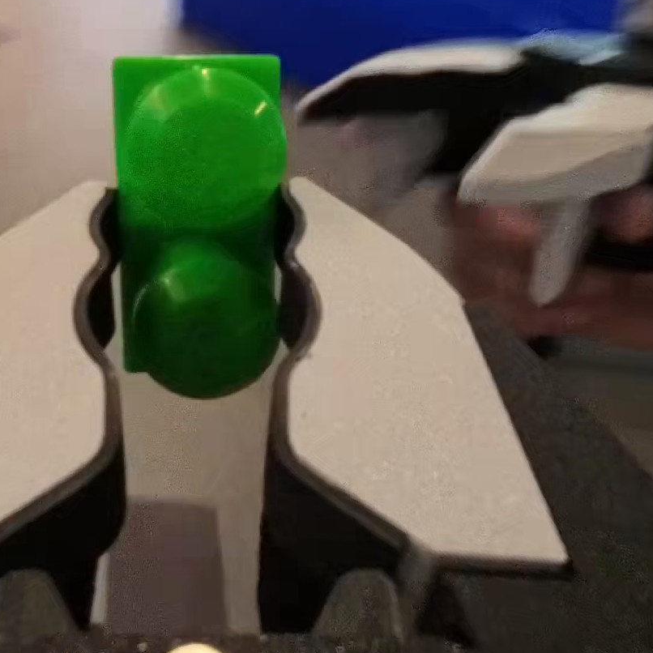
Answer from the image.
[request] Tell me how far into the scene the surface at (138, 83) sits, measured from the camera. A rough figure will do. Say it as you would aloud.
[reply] eleven centimetres
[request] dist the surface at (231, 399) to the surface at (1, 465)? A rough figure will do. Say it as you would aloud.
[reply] eighteen centimetres
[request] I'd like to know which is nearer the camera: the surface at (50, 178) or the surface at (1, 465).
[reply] the surface at (1, 465)
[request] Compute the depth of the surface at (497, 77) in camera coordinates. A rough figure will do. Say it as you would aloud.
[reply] twenty-three centimetres
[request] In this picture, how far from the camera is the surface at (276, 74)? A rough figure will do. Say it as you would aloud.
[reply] twelve centimetres
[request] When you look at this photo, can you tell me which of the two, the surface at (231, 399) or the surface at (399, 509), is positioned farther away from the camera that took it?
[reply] the surface at (231, 399)
